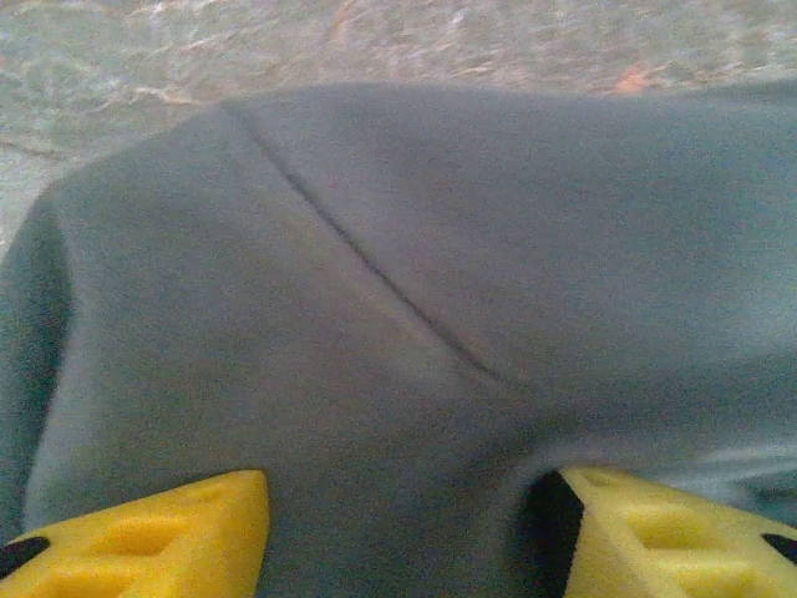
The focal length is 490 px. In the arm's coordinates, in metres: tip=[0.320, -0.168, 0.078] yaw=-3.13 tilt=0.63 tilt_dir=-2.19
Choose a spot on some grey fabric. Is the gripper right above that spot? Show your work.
Grey fabric: pixel (405, 302)
Where the gripper would land: (382, 469)
Error right in the image ≈ 0.014 m
Error up in the image ≈ 0.036 m
Image right, in the arm's axes = (cos(yaw), sin(yaw)) = (cos(-3.13), sin(-3.13)) = (-1.000, -0.012)
Image up, in the arm's axes = (-sin(yaw), cos(yaw)) = (0.012, -1.000)
Move = error right × image right + error up × image up = 0.014 × (-1.000, -0.012) + 0.036 × (0.012, -1.000) = (-0.014, -0.036) m
Goal = tip + move = (0.320, -0.168) + (-0.014, -0.036) = (0.306, -0.204) m
Distance to move = √((-0.014)² + (-0.036)²) = 0.039 m
Lined up (within 0.02 m)? 0.039 ≥ 0.02, so no
